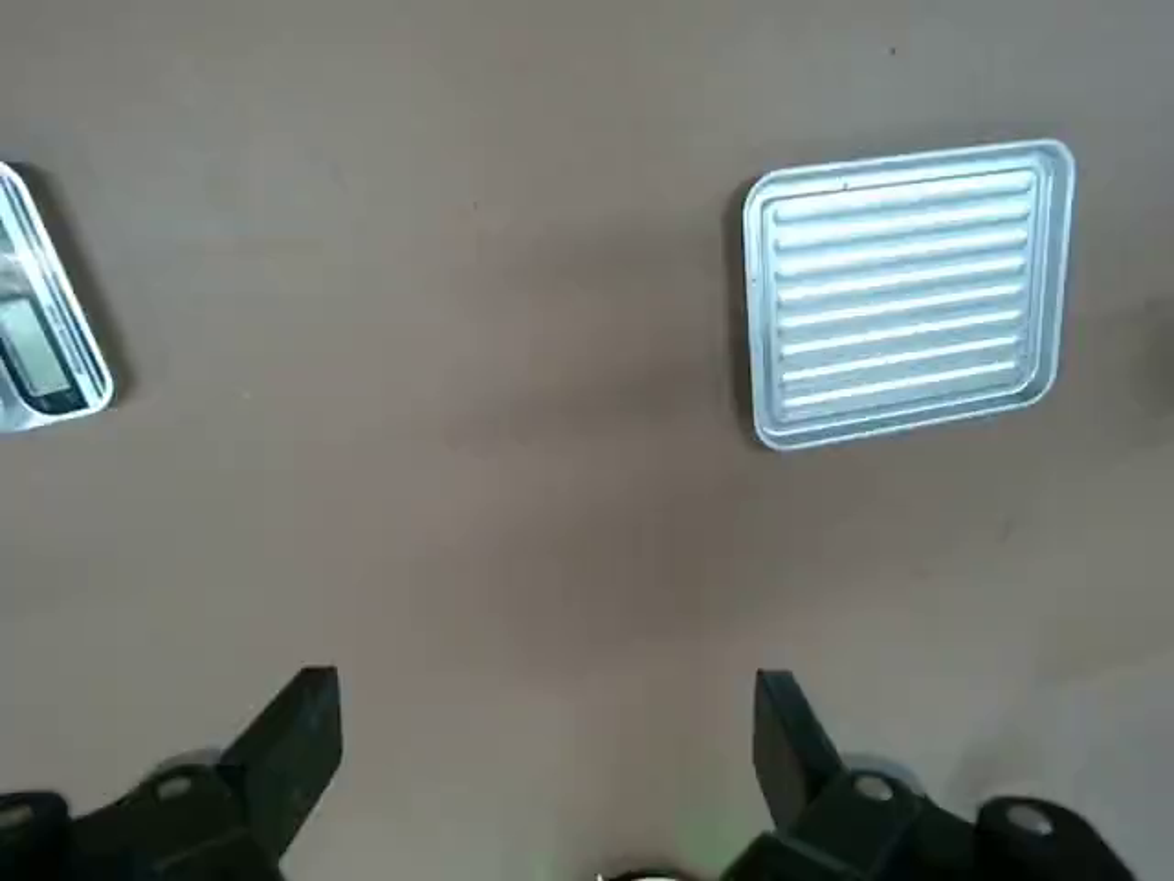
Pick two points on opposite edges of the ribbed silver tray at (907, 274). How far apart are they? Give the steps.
Physical size ≈ 20.0 cm
Opposite edges: (898, 158), (929, 422)
Size in the image = √((929 - 898)² + (422 - 158)²) = 266 px
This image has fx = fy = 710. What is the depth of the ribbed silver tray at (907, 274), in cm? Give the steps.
Distance = focal length × physical size / size in the image = 710 × 20.0 / 266 = 53.4 cm
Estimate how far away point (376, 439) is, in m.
0.488
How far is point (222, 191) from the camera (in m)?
0.427
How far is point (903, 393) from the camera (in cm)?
55.3
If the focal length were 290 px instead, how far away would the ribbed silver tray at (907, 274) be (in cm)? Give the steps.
Distance = focal length × physical size / size in the image = 290 × 20.0 / 266 = 21.8 cm
